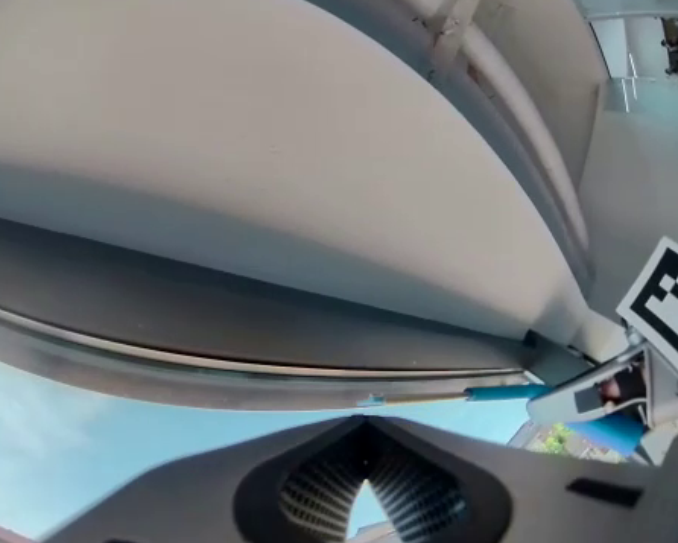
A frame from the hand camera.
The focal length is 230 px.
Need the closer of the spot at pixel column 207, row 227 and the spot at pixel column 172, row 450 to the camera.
the spot at pixel column 207, row 227
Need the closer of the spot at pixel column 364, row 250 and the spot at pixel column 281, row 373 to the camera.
the spot at pixel column 281, row 373
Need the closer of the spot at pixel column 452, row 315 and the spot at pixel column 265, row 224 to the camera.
the spot at pixel column 265, row 224
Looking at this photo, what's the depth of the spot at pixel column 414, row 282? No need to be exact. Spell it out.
three hundred twenty millimetres
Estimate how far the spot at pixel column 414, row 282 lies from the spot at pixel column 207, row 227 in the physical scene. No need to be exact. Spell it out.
two hundred sixty-five millimetres
